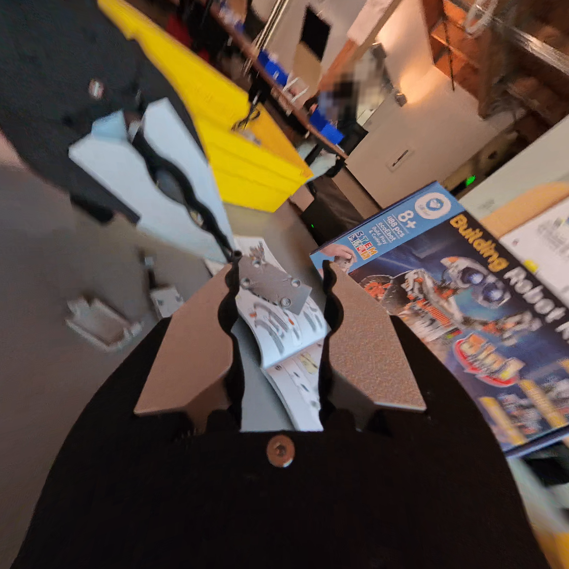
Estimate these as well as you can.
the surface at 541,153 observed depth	126.1 inches
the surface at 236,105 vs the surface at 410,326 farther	the surface at 236,105
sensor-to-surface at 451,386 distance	2.6 inches
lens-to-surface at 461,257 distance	12.4 inches
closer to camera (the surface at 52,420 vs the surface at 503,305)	the surface at 52,420
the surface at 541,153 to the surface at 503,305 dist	183.9 inches
